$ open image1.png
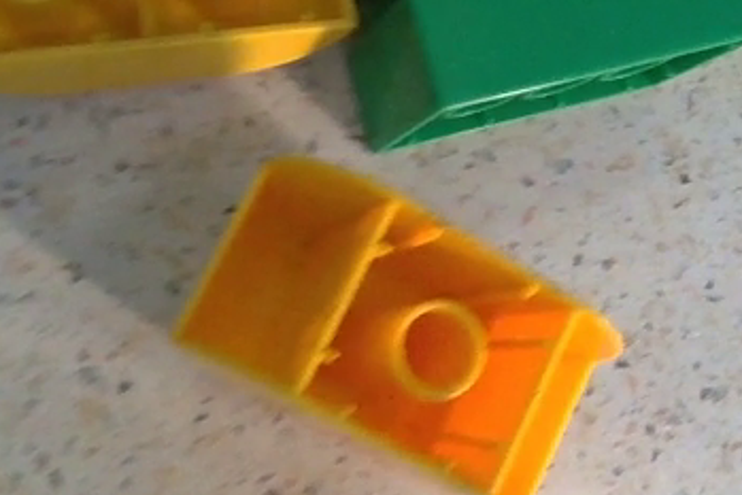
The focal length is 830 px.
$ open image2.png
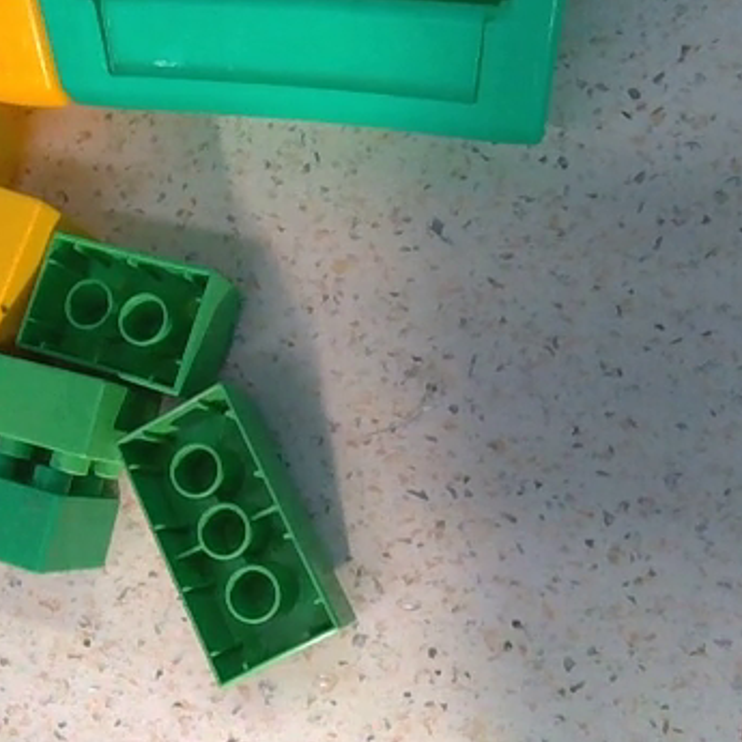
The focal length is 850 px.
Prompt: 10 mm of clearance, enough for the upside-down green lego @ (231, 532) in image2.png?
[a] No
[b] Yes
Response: [a]

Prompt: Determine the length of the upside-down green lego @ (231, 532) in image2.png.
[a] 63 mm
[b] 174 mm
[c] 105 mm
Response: [a]

